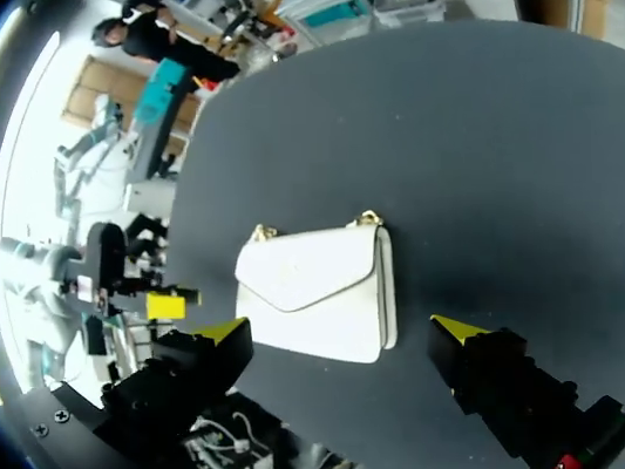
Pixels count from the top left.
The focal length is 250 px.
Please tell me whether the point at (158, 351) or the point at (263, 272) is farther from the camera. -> The point at (263, 272).
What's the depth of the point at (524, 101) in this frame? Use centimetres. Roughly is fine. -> Approx. 18cm.
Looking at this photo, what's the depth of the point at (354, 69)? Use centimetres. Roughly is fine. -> Approx. 33cm.
